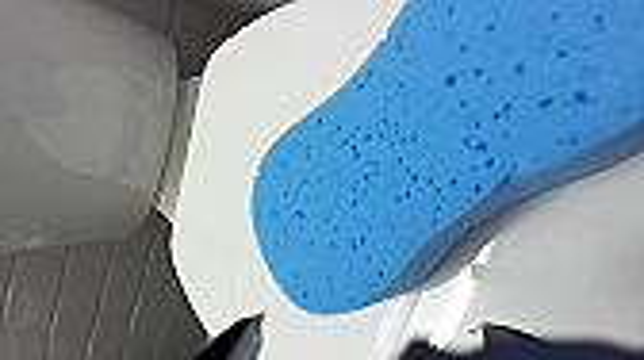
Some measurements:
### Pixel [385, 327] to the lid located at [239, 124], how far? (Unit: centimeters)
26.7 cm

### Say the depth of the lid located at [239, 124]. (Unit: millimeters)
385 mm

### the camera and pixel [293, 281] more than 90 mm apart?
yes

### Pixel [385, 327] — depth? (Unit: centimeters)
22.0 cm

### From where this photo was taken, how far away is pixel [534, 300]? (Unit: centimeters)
16.8 cm

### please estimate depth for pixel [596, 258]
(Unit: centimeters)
15.3 cm

